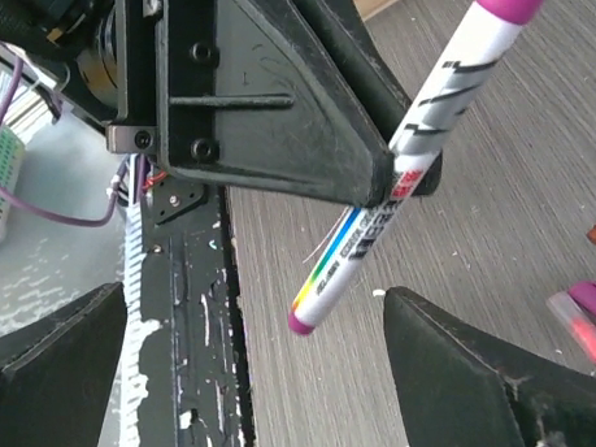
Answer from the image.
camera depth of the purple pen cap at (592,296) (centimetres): 27
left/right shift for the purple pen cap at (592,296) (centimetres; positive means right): 18
